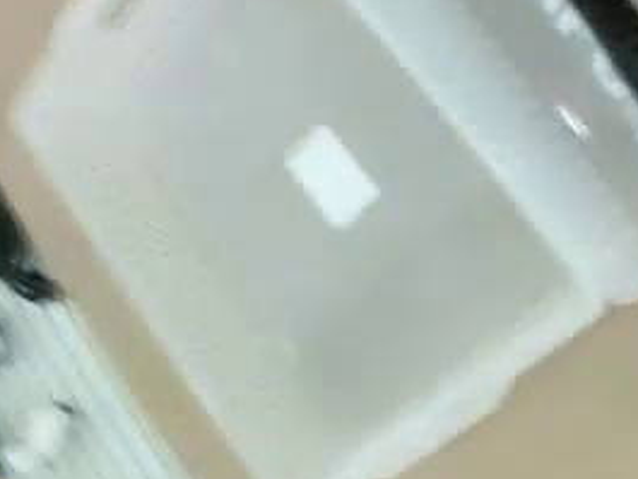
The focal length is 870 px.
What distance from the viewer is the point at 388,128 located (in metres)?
0.457

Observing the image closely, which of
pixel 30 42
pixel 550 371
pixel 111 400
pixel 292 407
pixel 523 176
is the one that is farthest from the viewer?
pixel 111 400

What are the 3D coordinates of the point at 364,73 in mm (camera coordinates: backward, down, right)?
(-458, -88, 24)

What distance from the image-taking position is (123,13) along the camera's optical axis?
1.539ft

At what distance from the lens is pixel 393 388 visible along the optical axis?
0.482 m

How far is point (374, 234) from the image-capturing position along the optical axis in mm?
472

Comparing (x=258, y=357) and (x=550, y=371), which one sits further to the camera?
(x=258, y=357)

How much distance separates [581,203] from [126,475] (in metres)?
0.585

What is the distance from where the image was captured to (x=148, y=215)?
1.696 feet

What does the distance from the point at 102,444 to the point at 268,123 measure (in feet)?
1.497

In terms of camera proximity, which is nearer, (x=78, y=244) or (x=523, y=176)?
(x=523, y=176)

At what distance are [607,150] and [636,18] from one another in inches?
4.41

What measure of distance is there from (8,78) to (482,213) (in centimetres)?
37.0

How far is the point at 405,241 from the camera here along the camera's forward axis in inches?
18.26

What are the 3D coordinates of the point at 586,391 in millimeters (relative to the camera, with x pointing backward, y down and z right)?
(-426, 76, 136)

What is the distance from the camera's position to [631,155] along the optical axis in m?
0.391

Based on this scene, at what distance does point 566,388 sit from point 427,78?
0.583 feet

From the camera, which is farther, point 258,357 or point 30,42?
point 30,42

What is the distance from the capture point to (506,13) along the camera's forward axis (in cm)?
41.1

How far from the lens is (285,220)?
50.1cm

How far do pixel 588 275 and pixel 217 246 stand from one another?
253 millimetres

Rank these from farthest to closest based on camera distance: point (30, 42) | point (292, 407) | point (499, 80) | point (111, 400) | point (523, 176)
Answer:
point (111, 400)
point (30, 42)
point (292, 407)
point (499, 80)
point (523, 176)

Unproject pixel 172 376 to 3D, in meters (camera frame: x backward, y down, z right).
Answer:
(-0.574, 0.092, -0.098)
